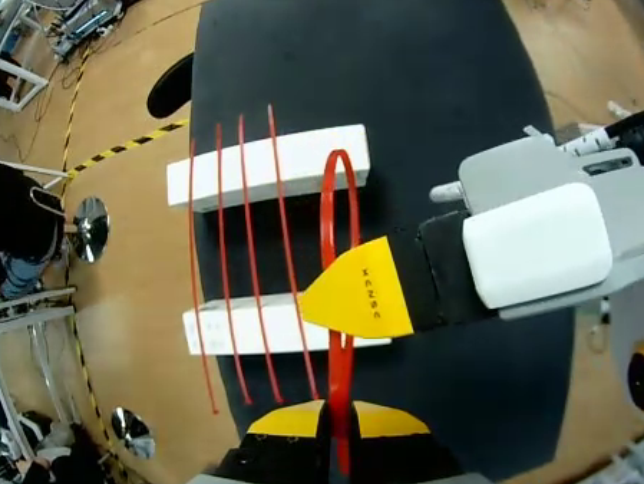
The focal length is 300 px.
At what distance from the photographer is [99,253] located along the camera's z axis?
1.378m

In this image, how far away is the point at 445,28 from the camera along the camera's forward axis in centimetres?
46.4

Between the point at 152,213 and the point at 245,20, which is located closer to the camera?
the point at 245,20

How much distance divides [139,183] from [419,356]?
4.983 ft

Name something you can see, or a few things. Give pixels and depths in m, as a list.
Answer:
- black worktop (452, 89): 0.462 m

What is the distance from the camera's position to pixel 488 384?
0.443 metres

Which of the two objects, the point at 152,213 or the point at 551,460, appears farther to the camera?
the point at 152,213

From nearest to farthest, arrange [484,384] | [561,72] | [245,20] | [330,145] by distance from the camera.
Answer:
[330,145] → [484,384] → [245,20] → [561,72]

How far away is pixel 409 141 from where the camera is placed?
0.469 metres

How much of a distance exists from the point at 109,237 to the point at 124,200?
0.222 m

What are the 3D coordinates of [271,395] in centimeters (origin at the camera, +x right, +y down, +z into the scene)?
(-9.3, 26.8, 48.3)

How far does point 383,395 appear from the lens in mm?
464

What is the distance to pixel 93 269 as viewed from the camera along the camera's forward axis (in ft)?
4.567

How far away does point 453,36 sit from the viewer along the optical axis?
46.2 centimetres

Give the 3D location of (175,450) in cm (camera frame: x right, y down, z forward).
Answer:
(-89.5, 118.3, 132.3)

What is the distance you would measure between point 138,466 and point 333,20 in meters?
2.469

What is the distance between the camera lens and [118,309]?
136.6 centimetres

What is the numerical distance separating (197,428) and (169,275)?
32.74 inches
